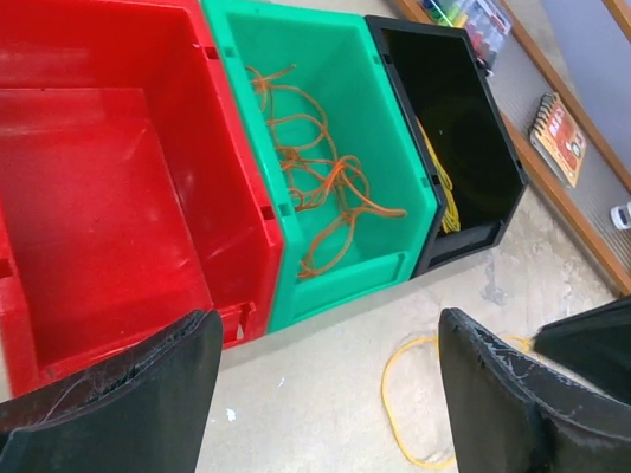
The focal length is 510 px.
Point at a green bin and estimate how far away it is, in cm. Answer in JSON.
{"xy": [271, 36], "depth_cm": 30.8}
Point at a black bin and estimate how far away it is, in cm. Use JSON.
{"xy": [436, 70], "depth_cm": 43.1}
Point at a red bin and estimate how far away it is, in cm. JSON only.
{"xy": [83, 112], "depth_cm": 28.7}
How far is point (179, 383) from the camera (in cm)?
11.2
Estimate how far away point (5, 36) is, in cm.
22.7
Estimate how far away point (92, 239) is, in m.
0.27
